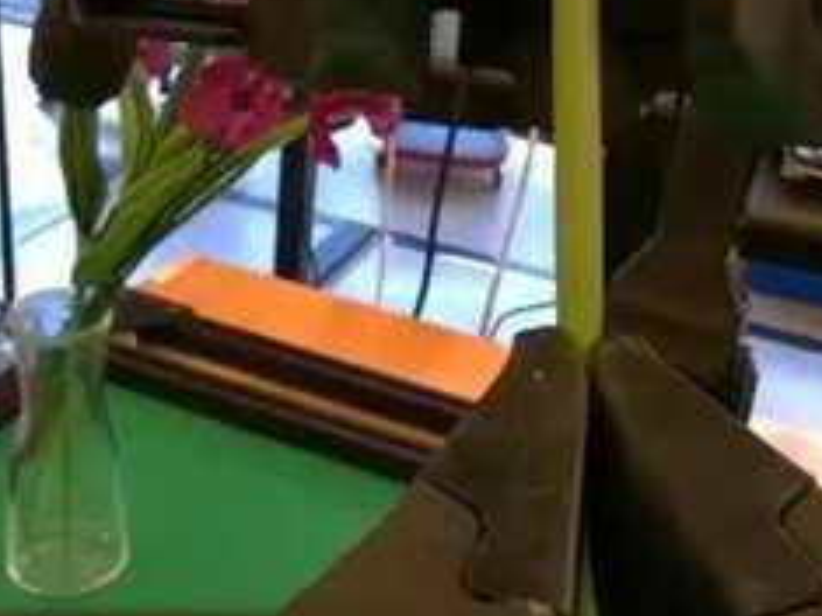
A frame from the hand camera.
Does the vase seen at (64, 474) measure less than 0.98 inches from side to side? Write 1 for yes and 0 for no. 0
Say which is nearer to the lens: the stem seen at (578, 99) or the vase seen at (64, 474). the stem
